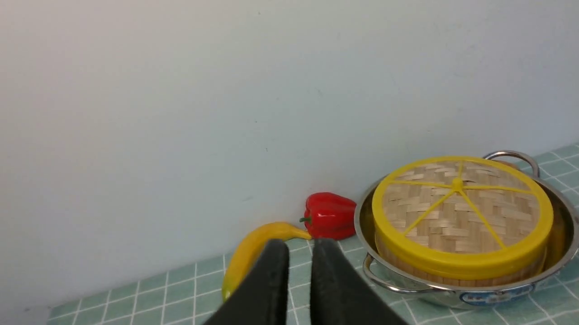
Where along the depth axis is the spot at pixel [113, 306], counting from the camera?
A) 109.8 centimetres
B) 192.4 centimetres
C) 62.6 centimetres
C
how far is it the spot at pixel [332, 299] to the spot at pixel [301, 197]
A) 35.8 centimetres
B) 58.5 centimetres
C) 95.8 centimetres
B
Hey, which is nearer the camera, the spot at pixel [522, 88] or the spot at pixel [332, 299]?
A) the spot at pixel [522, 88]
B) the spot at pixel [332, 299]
B
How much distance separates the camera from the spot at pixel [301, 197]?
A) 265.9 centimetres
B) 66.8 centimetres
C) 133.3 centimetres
B
